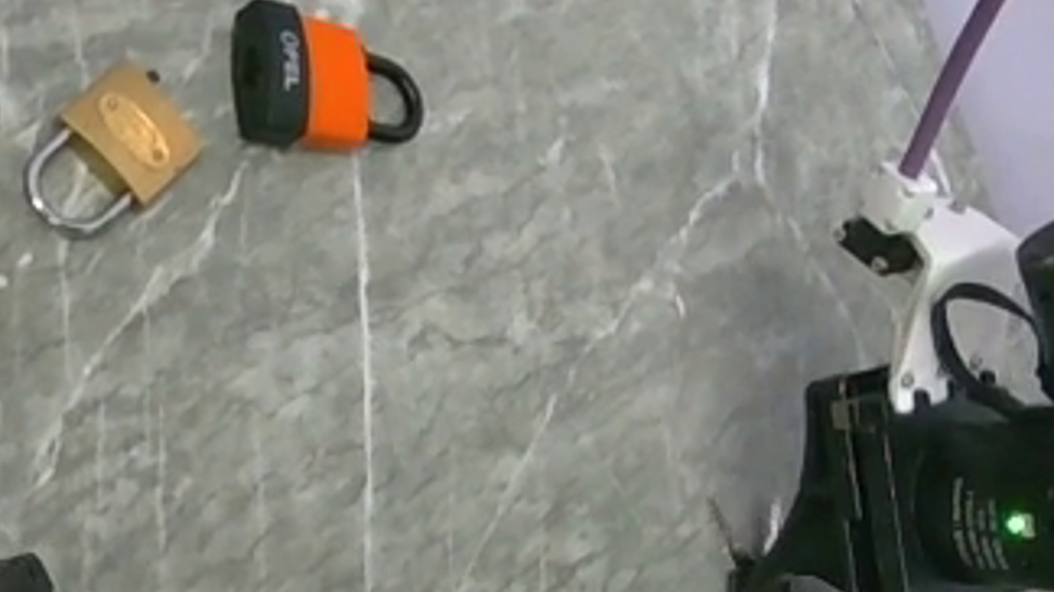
If someone said the brass padlock at pixel (121, 128) is to the right of the orange padlock at pixel (304, 66) in this photo, would they be wrong?
yes

In Hebrew reading order, which of the orange padlock at pixel (304, 66) or the brass padlock at pixel (121, 128) would be read last?
the brass padlock

